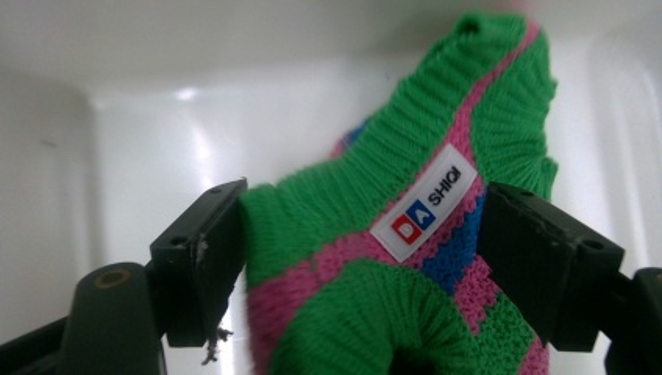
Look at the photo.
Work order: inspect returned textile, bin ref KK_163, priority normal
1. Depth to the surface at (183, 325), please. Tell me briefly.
Roughly 69 millimeters.
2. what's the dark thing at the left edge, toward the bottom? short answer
a black gripper finger
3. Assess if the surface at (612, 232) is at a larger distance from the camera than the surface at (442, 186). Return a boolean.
true
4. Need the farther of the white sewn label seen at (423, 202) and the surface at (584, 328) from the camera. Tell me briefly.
I'd go with the white sewn label seen at (423, 202).
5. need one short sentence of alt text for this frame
A robot gripper reaches around a colorful knitted item in a white container.
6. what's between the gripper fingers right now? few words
a striped knitted item
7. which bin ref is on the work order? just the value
KK_163
